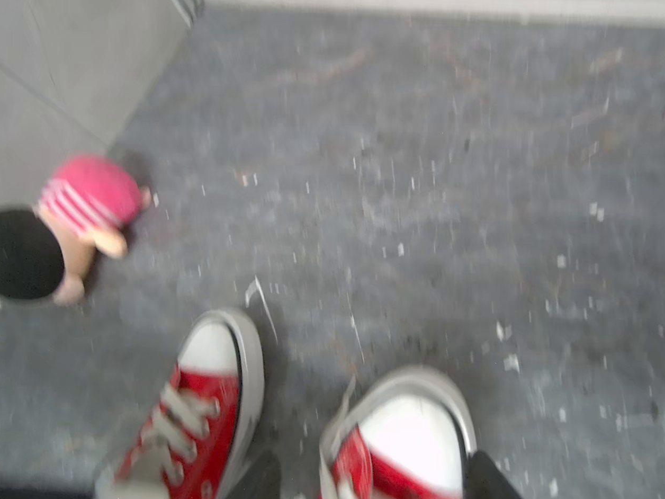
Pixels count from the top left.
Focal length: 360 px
### Compare the spot at pixel [653, 275] with the spot at pixel [294, 156]: which one is closer to the camera?
(1) the spot at pixel [653, 275] (2) the spot at pixel [294, 156]
1

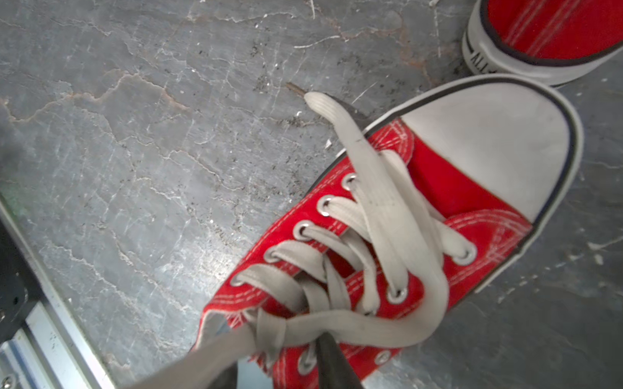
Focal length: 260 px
### Compare the spot at pixel [564, 368] with the spot at pixel [527, 203]: which one is closer to the camera?
(1) the spot at pixel [564, 368] (2) the spot at pixel [527, 203]
2

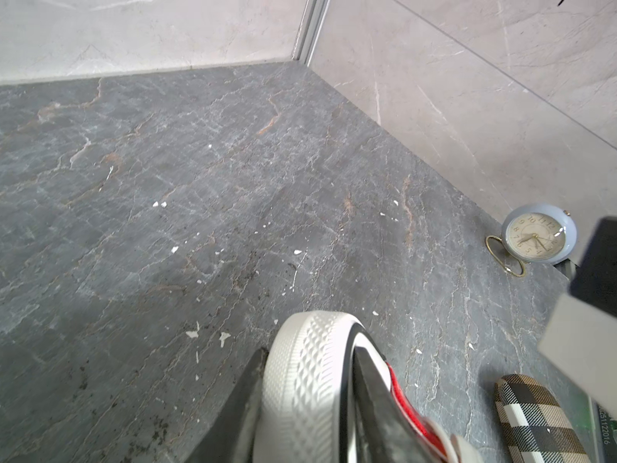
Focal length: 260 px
### Compare the spot at pixel [585, 191] with the spot at pixel [158, 286]: which one is closer to the camera?
(1) the spot at pixel [158, 286] (2) the spot at pixel [585, 191]
1

